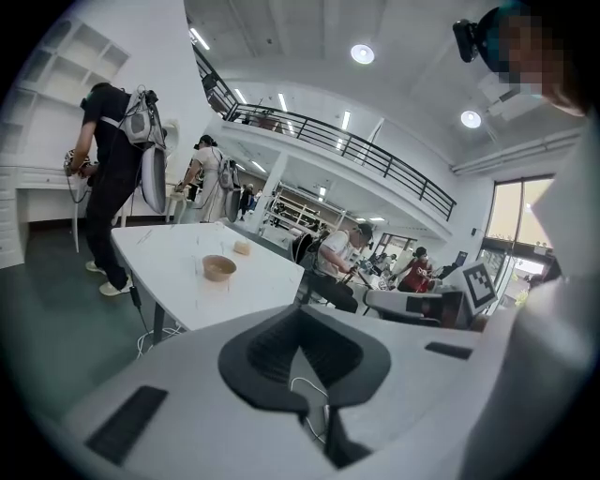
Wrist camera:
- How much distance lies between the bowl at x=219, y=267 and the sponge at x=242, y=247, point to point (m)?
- Roughly 0.22 m
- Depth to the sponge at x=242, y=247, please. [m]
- Roughly 0.68 m
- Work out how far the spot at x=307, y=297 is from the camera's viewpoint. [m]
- Roughly 1.32 m
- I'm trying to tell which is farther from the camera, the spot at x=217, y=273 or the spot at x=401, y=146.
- The spot at x=401, y=146
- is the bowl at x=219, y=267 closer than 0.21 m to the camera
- No
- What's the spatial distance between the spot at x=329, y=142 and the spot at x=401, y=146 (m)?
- Roughly 2.18 m
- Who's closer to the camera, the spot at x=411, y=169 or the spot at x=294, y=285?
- The spot at x=294, y=285
